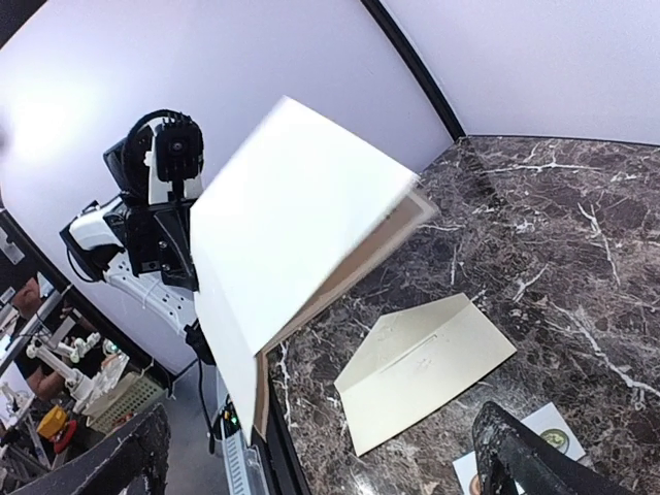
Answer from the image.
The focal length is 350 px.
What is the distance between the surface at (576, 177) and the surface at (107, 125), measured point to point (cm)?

90.5 centimeters

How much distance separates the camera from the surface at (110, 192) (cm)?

67.9 centimeters

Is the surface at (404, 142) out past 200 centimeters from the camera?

No

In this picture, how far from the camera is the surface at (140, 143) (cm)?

31.0 centimeters

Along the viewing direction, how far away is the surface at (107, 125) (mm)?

642 millimeters

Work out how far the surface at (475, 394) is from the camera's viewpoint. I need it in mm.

334 millimeters

